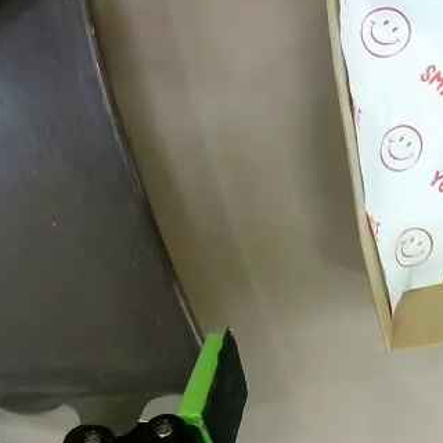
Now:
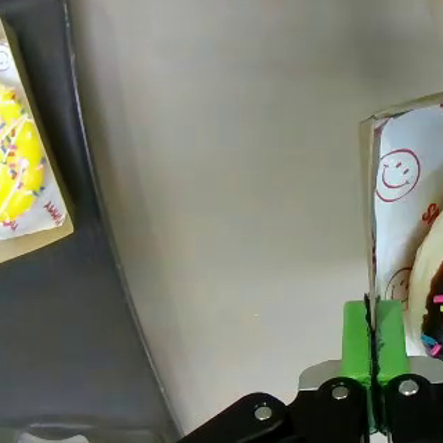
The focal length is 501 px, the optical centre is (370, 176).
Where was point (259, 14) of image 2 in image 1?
out of view
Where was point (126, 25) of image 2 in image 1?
out of view
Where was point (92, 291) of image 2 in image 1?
[55, 123]
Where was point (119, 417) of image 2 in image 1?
[120, 368]
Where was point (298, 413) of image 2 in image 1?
on the gripper
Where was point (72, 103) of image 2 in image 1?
out of view
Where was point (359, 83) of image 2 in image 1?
out of view
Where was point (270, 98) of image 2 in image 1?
out of view
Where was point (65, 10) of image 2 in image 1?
out of view
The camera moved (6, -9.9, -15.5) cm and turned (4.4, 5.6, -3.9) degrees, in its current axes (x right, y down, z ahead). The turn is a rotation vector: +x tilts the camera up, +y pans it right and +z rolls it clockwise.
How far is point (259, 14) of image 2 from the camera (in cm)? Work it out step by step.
Match in image 1: out of view, so can't triangulate
Estimated depth: about 28.9 cm
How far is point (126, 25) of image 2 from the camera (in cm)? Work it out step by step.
Match in image 1: out of view, so can't triangulate
Estimated depth: about 27.6 cm
